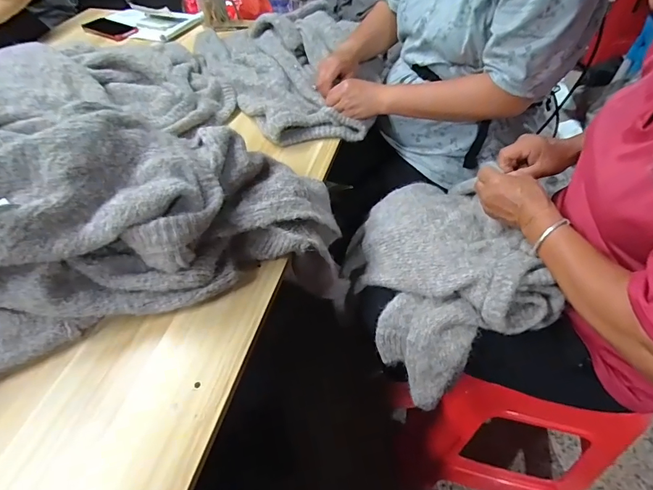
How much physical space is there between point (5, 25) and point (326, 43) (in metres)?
0.93

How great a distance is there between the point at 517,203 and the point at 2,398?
2.179 feet

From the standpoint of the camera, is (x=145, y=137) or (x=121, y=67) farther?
(x=121, y=67)

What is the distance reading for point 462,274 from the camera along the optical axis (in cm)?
53.8

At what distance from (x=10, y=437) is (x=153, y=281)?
0.686ft

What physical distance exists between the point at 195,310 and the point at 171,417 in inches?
5.36

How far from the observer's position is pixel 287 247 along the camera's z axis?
0.55 meters

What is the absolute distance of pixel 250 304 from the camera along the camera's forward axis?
0.52m

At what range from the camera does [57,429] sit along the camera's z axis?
16.26 inches

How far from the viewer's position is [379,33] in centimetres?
86.3

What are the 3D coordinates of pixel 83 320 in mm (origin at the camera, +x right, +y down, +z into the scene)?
(-292, 91, 479)

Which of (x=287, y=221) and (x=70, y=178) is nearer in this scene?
(x=70, y=178)

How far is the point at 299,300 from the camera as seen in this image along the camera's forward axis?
1038mm

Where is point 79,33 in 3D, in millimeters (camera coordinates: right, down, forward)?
(-710, -609, 1150)

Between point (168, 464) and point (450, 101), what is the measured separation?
27.06 inches

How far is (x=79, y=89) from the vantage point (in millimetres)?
729

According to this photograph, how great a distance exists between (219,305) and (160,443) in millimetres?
172

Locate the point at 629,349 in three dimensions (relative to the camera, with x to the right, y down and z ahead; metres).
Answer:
(0.300, 0.104, 0.395)

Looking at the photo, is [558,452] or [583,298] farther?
[558,452]

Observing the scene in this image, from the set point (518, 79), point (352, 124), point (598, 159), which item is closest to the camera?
point (598, 159)

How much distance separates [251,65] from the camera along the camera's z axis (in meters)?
0.88

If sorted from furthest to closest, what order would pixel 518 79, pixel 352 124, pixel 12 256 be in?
1. pixel 352 124
2. pixel 518 79
3. pixel 12 256

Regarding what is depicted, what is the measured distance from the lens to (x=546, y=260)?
49.7 cm
